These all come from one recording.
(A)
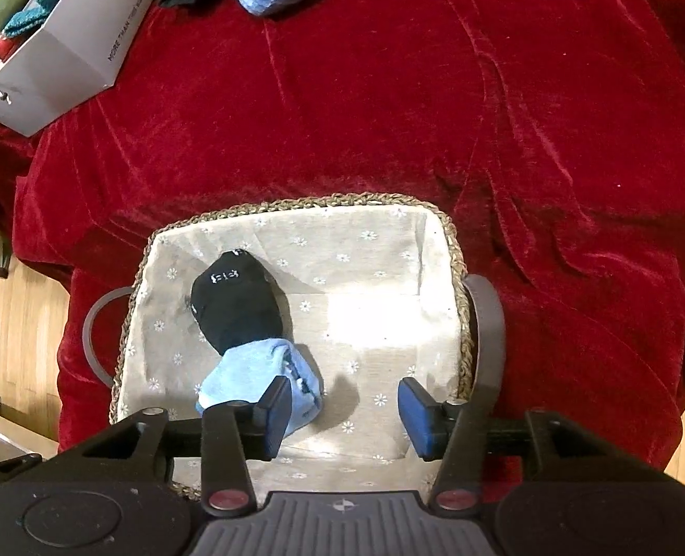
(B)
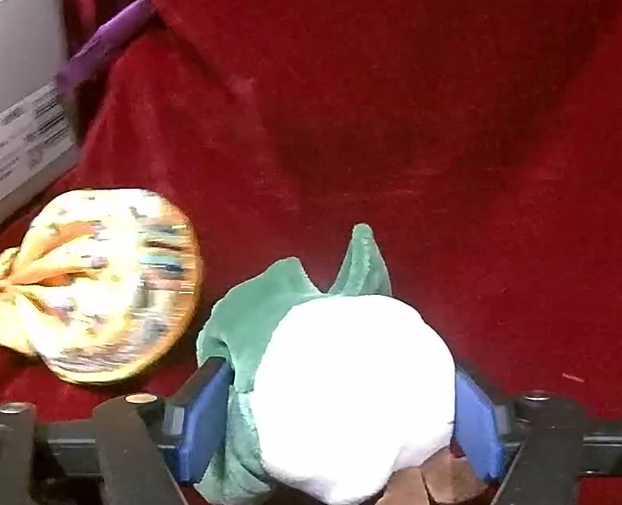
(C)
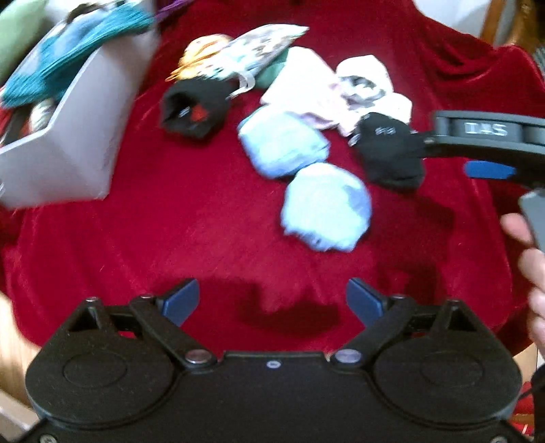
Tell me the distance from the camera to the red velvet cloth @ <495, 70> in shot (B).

Roughly 7 inches.

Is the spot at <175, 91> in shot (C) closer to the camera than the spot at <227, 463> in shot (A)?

No.

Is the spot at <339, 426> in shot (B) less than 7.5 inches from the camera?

Yes.

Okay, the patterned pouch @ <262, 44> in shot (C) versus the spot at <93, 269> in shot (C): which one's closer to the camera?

The spot at <93, 269> in shot (C).

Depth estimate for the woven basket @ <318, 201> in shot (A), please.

Roughly 10 inches.

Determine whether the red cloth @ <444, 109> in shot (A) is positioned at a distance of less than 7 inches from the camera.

No.

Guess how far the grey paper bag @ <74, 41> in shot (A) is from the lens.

Roughly 10 inches.

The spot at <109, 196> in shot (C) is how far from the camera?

Roughly 8 inches.

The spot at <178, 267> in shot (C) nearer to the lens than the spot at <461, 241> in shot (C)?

Yes.

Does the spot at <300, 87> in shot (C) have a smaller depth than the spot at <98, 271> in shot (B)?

No.

